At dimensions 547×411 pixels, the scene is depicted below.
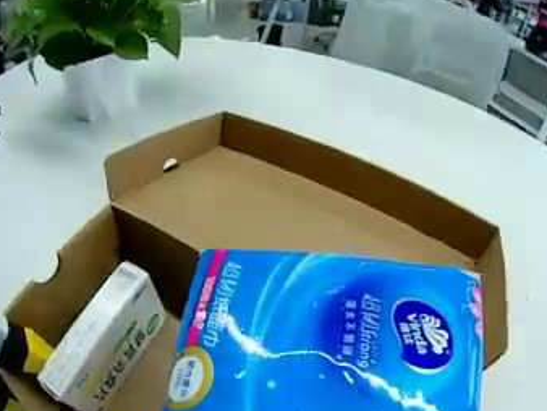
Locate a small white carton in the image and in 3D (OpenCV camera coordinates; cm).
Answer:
[102,337], at (-12.2, 8.6, 20.4)

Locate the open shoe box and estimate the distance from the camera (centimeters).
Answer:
(309,203), 30.3 centimeters

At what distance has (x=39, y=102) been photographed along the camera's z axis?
713mm

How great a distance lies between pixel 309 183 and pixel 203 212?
0.115 metres

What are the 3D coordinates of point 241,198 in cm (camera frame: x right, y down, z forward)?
(-2.7, -0.7, 29.3)

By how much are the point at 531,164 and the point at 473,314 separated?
2.309 feet

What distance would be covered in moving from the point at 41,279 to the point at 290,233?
285 millimetres

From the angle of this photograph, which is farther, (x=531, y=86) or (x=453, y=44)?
(x=531, y=86)

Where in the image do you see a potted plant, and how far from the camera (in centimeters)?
(96, 25), 44.1 centimeters

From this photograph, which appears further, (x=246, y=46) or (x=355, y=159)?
(x=246, y=46)

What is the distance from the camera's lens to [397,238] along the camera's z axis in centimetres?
28.1

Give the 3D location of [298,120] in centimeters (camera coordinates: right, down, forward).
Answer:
(4.1, -14.6, 56.8)

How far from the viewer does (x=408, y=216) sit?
0.983 ft

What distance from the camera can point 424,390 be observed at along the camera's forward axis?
6.5 centimetres

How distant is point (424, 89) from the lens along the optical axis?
2.546ft

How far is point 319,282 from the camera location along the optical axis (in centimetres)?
8.4

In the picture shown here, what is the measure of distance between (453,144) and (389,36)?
494 mm

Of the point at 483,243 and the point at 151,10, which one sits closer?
the point at 483,243

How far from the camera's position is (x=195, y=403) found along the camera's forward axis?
6.9cm

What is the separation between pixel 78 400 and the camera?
182 millimetres
